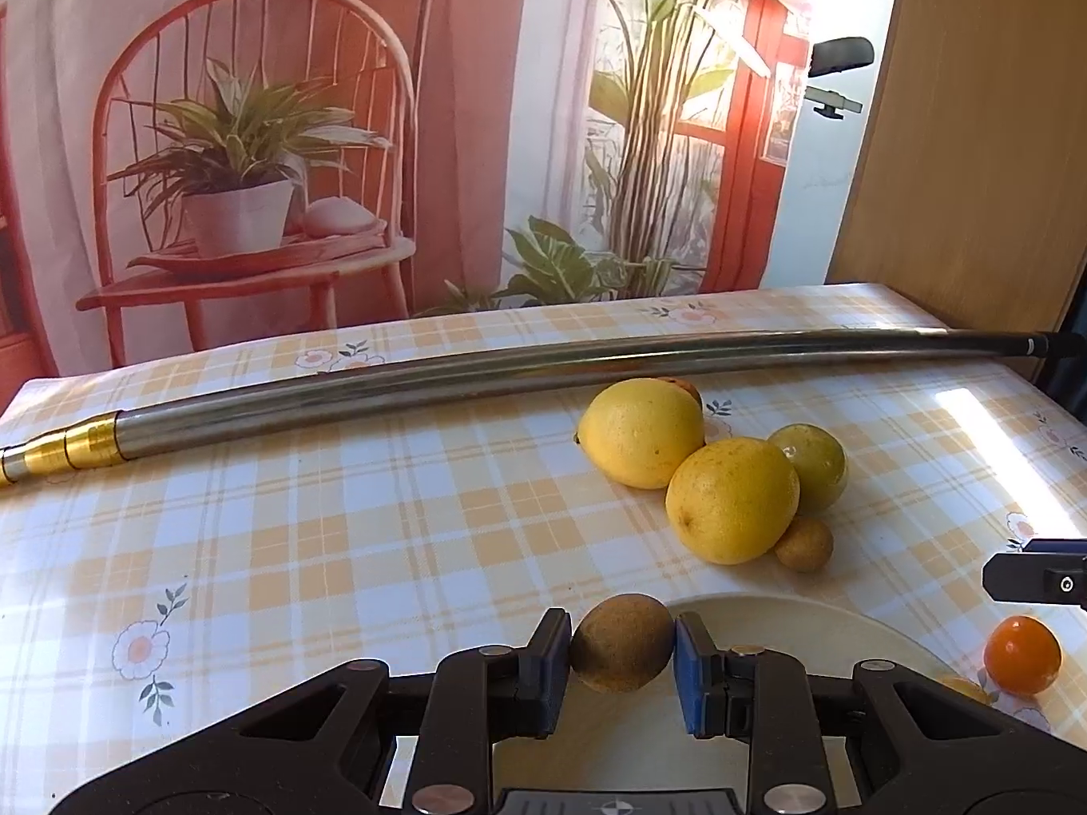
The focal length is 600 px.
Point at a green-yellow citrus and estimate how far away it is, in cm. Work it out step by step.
Position in the image: (811, 466)
Opposite edges: (796, 423), (832, 505)
Span in the image = √((832 − 796)² + (505 − 423)²) = 90 px
Actual span ≈ 4.4 cm
Depth = focal length × actual span / span in the image = 600 × 4.4 / 90 = 29.3 cm
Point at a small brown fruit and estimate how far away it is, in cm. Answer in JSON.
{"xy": [622, 643], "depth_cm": 12.8}
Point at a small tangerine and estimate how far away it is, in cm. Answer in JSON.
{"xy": [1023, 655], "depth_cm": 20.3}
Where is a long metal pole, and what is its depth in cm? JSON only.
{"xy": [502, 390], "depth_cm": 33.4}
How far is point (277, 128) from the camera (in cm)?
48.6
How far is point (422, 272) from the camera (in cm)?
67.1
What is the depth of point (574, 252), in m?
0.720
